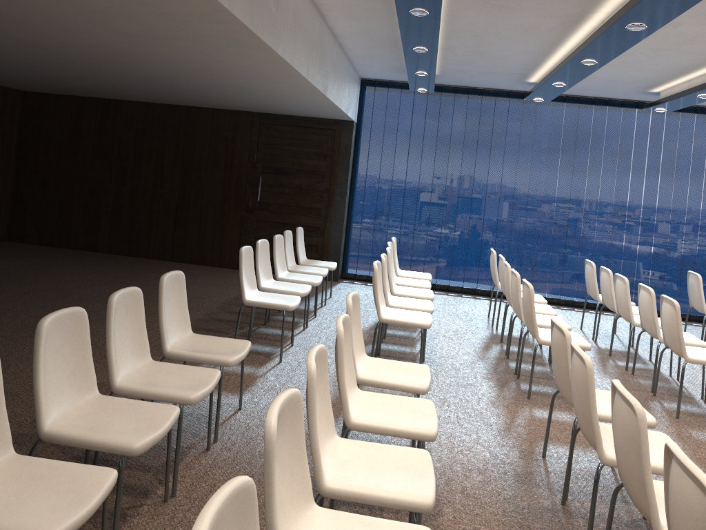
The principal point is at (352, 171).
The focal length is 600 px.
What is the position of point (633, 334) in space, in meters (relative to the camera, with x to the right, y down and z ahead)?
(3.21, 1.86, 6.91)

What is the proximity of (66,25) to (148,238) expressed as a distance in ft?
19.2

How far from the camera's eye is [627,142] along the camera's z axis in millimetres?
8931

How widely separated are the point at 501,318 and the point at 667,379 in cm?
229

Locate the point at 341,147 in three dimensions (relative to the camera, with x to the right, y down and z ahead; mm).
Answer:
(-174, -370, 9218)

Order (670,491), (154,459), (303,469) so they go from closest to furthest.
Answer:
(670,491)
(303,469)
(154,459)

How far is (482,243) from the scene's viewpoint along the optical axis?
9133 mm

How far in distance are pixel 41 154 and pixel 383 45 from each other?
20.3 ft

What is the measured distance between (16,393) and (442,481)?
2.76 m

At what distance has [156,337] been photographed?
5421mm

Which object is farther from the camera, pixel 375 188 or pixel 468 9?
pixel 375 188

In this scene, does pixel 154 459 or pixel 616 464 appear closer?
pixel 616 464

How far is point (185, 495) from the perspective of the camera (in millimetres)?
2925

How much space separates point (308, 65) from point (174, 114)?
183 inches

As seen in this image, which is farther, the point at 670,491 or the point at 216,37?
the point at 216,37

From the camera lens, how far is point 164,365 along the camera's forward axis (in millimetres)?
3343

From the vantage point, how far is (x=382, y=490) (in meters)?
2.23

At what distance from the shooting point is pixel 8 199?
9.74 m

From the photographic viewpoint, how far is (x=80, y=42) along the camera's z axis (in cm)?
483

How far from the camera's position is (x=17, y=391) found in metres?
3.94

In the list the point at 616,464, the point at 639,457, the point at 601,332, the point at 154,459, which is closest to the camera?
the point at 639,457

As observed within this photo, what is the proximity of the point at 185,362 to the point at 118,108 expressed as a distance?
21.6 feet

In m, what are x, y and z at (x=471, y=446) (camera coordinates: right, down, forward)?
(0.75, 1.73, 3.81)
